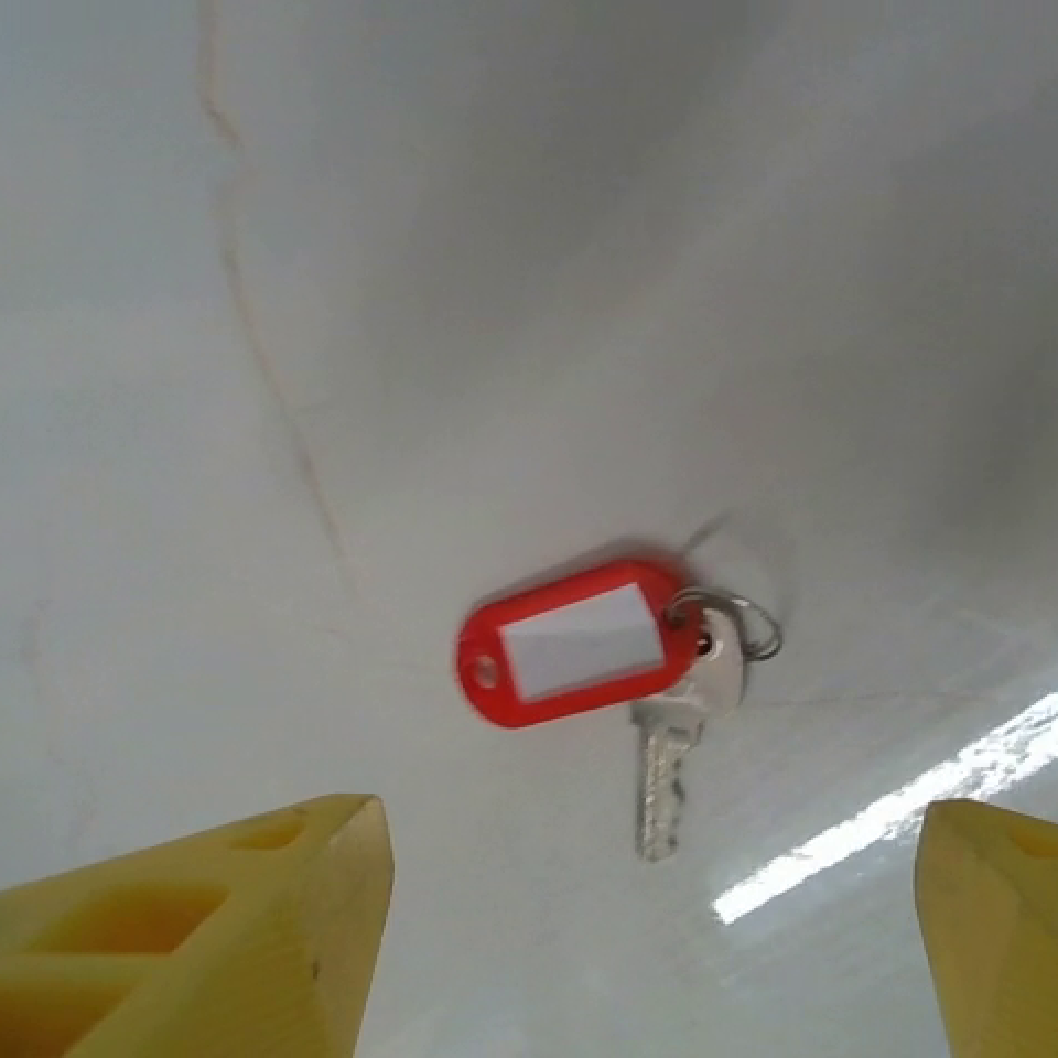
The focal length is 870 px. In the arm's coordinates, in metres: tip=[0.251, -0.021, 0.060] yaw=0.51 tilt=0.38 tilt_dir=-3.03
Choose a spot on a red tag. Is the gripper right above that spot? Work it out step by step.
Red tag: at (585, 640)
Where the gripper would land: (757, 652)
Error right in the picture ≈ -0.029 m
Error up in the picture ≈ -0.003 m
Picture right, in the arm's axes = (cos(yaw), sin(yaw)) = (cos(0.51), sin(0.51)) = (0.873, 0.488)
Picture up, in the arm's axes = (-sin(yaw), cos(yaw)) = (-0.488, 0.873)
Move = error right × picture right + error up × picture up = -0.029 × (0.873, 0.488) + (-0.003) × (-0.488, 0.873) = (-0.024, -0.017) m
Target = tip + move = (0.251, -0.021) + (-0.024, -0.017) = (0.227, -0.038) m
Length of the move = √((-0.024)² + (-0.017)²) = 0.029 m
Lined up (within 0.02 m)? 0.029 ≥ 0.02, so no
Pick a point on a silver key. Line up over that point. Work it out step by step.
Silver key: at (668, 717)
Where the gripper would land: (757, 652)
Error right in the picture ≈ -0.014 m
Error up in the picture ≈ -0.015 m
Picture right, in the arm's axes = (cos(yaw), sin(yaw)) = (cos(0.51), sin(0.51)) = (0.873, 0.488)
Picture up, in the arm's axes = (-sin(yaw), cos(yaw)) = (-0.488, 0.873)
Move = error right × picture right + error up × picture up = -0.014 × (0.873, 0.488) + (-0.015) × (-0.488, 0.873) = (-0.005, -0.020) m
Target = tip + move = (0.251, -0.021) + (-0.005, -0.020) = (0.246, -0.041) m
Length of the move = √((-0.005)² + (-0.020)²) = 0.021 m
Lined up before moving (within 0.02 m)? 0.021 ≥ 0.02, so no
